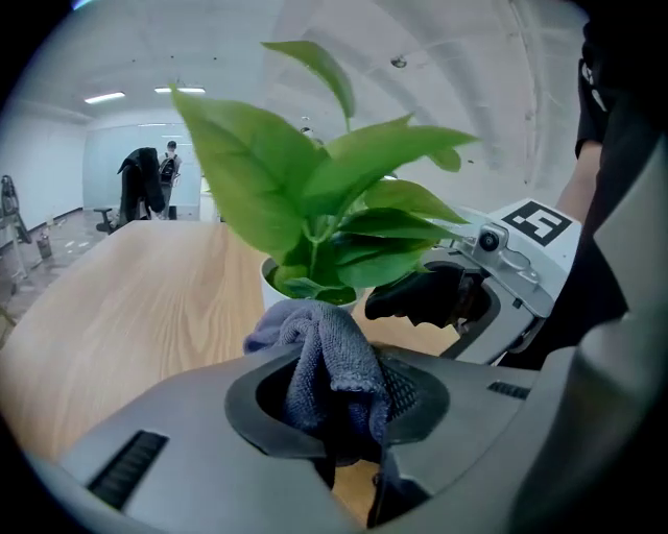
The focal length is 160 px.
How much distance separates the camera from the spot at <245, 322>?
18.6cm
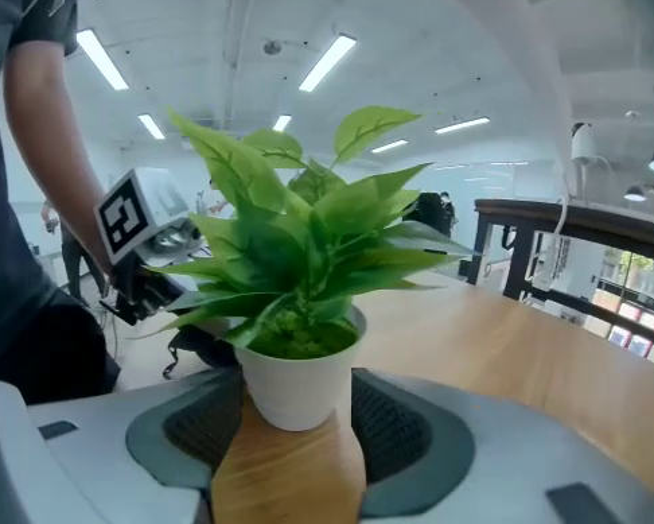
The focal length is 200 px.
How much distance separates the camera from the white pot at <294, 384>?
12.4cm
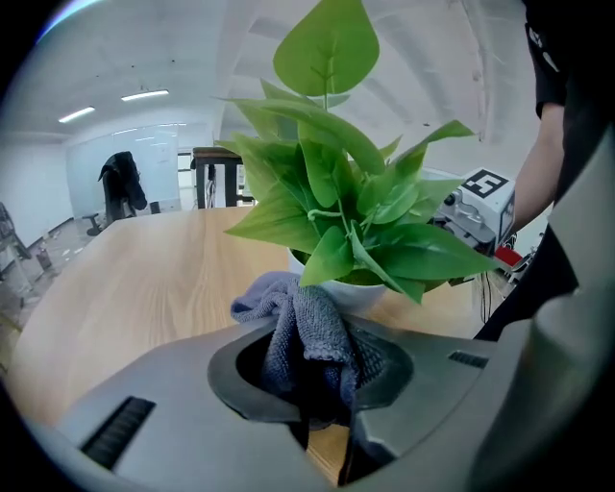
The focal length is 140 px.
How much distance separates the camera from the spot at <379, 134>?
406.9cm
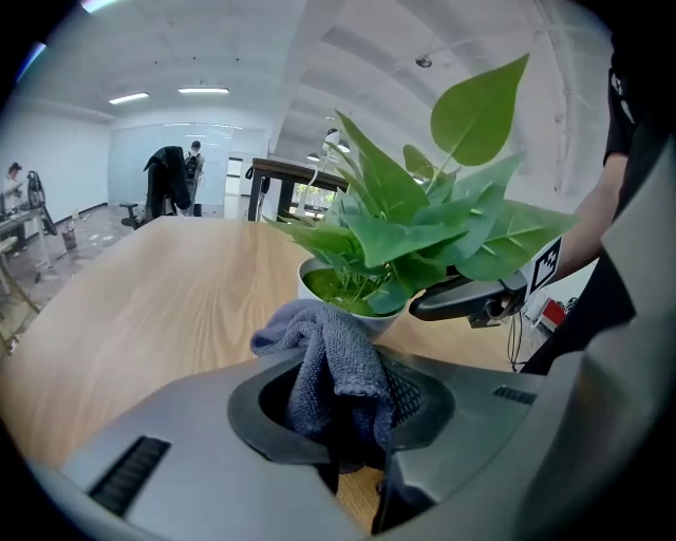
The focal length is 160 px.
How much distance separates the camera from the spot at <365, 129>?
361.6cm
